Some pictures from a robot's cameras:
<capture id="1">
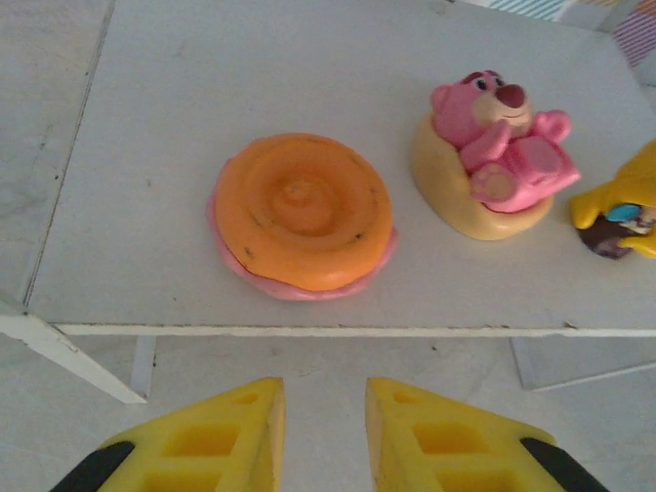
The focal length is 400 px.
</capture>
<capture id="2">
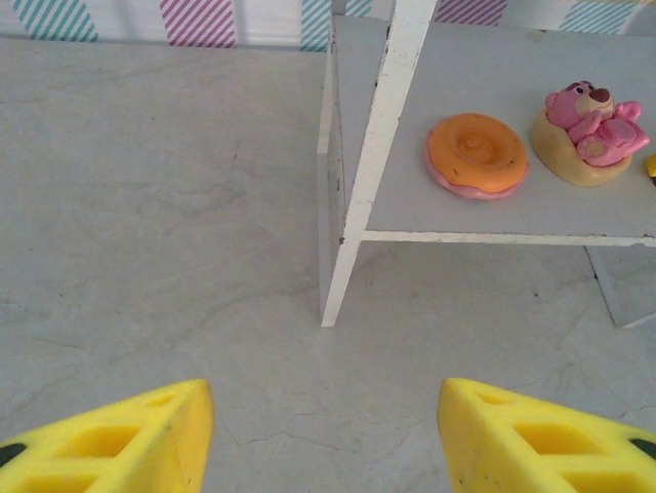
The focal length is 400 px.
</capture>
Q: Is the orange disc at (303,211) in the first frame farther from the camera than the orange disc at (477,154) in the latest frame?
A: no
